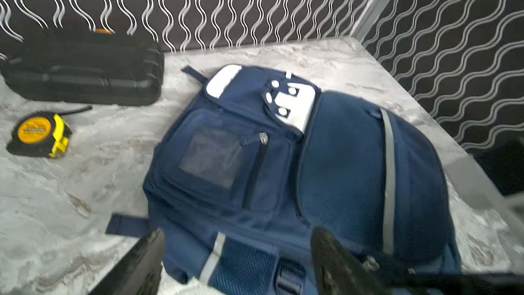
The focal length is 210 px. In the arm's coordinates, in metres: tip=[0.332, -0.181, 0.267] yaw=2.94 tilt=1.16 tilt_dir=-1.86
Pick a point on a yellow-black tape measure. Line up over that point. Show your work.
Yellow-black tape measure: pixel (41, 134)
Where the gripper would land: (209, 282)
Error right in the image ≈ -0.276 m
Error up in the image ≈ 0.175 m
Image right, in the arm's axes = (cos(yaw), sin(yaw)) = (cos(2.94), sin(2.94)) = (-0.980, 0.200)
Image up, in the arm's axes = (-sin(yaw), cos(yaw)) = (-0.200, -0.980)
Move = error right × image right + error up × image up = -0.276 × (-0.980, 0.200) + 0.175 × (-0.200, -0.980) = (0.235, -0.227) m
New position = tip + move = (0.332, -0.181) + (0.235, -0.227) = (0.567, -0.408) m
Distance to move = √(0.235² + (-0.227)²) = 0.327 m
Lined up before the move (within 0.02 m)? 0.327 ≥ 0.02, so no
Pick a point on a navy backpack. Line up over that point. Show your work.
Navy backpack: pixel (278, 159)
Where the gripper would land: (209, 282)
Error right in the image ≈ 0.086 m
Error up in the image ≈ 0.139 m
Image right, in the arm's axes = (cos(yaw), sin(yaw)) = (cos(2.94), sin(2.94)) = (-0.980, 0.200)
Image up, in the arm's axes = (-sin(yaw), cos(yaw)) = (-0.200, -0.980)
Move = error right × image right + error up × image up = 0.086 × (-0.980, 0.200) + 0.139 × (-0.200, -0.980) = (-0.112, -0.119) m
New position = tip + move = (0.332, -0.181) + (-0.112, -0.119) = (0.220, -0.300) m
Distance to move = √((-0.112)² + (-0.119)²) = 0.163 m
Lined up before the move (within 0.02 m)? 0.163 ≥ 0.02, so no
